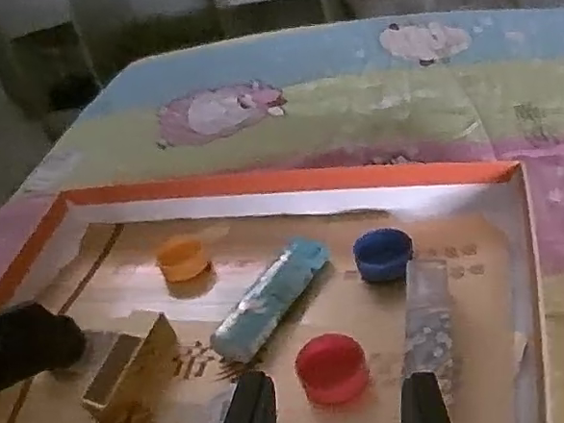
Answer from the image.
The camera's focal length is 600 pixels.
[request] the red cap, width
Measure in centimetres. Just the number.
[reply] 3.1
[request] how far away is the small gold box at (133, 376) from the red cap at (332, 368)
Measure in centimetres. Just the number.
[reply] 9.7
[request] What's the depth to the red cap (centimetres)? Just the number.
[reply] 25.0
